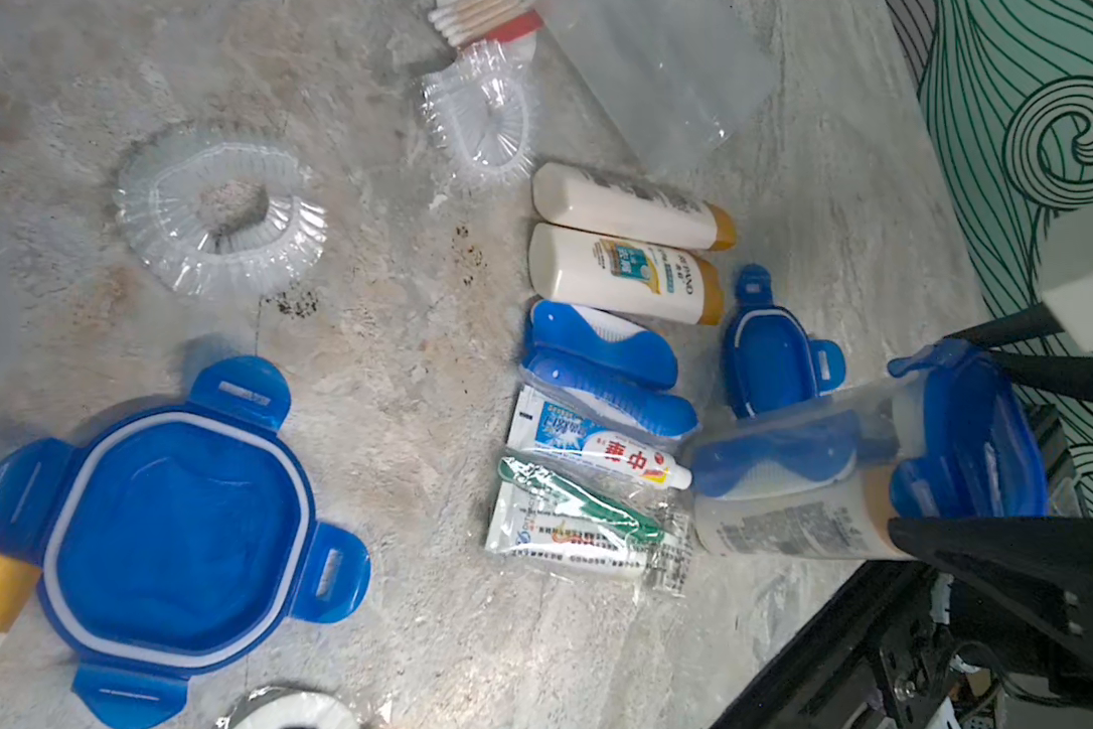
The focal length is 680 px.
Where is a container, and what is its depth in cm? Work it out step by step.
Position in the image: (178, 542)
Endpoints: (119, 421), (233, 661)
Size in the image = √((233 − 119)² + (661 − 421)²) = 266 px
Physical size ≈ 8.5 cm
Depth = focal length × physical size / size in the image = 680 × 8.5 / 266 = 21.7 cm
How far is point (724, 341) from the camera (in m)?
0.42
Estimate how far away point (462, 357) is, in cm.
31.2
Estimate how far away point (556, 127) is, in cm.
37.2
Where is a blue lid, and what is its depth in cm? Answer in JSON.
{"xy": [782, 366], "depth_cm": 43.4}
